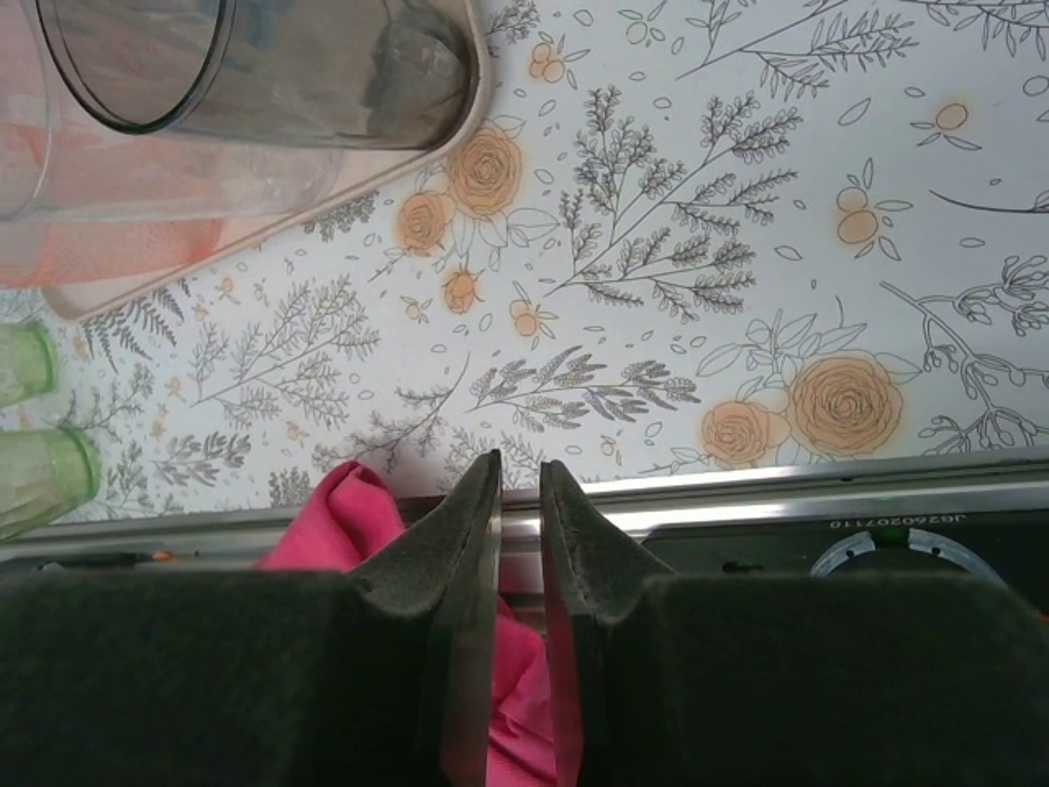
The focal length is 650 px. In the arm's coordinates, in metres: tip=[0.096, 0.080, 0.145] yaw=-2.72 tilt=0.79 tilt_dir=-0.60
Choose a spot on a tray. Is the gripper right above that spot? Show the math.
Tray: at (330, 179)
Spot straight below the gripper: (681, 374)
Gap right in the picture ≈ -0.180 m
Gap up in the picture ≈ 0.086 m
Picture right, in the arm's axes = (cos(yaw), sin(yaw)) = (cos(-2.72), sin(-2.72)) = (-0.912, -0.409)
Picture up, in the arm's axes = (-sin(yaw), cos(yaw)) = (0.409, -0.912)
Move = gap right × picture right + gap up × picture up = -0.180 × (-0.912, -0.409) + 0.086 × (0.409, -0.912) = (0.199, -0.005) m
Target = tip + move = (0.096, 0.080) + (0.199, -0.005) = (0.295, 0.075) m
Distance to move = √(0.199² + (-0.005)²) = 0.199 m
Lined up (within 0.02 m)? 0.199 ≥ 0.02, so no
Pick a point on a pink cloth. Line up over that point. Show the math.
Pink cloth: at (336, 517)
Spot straight below the gripper: (681, 374)
Gap right in the picture ≈ -0.154 m
Gap up in the picture ≈ -0.077 m
Picture right, in the arm's axes = (cos(yaw), sin(yaw)) = (cos(-2.72), sin(-2.72)) = (-0.912, -0.409)
Picture up, in the arm's axes = (-sin(yaw), cos(yaw)) = (0.409, -0.912)
Move = gap right × picture right + gap up × picture up = -0.154 × (-0.912, -0.409) + (-0.077) × (0.409, -0.912) = (0.109, 0.133) m
Target = tip + move = (0.096, 0.080) + (0.109, 0.133) = (0.205, 0.213) m
Distance to move = √(0.109² + 0.133²) = 0.172 m
Lined up before the move (within 0.02 m)? 0.172 ≥ 0.02, so no
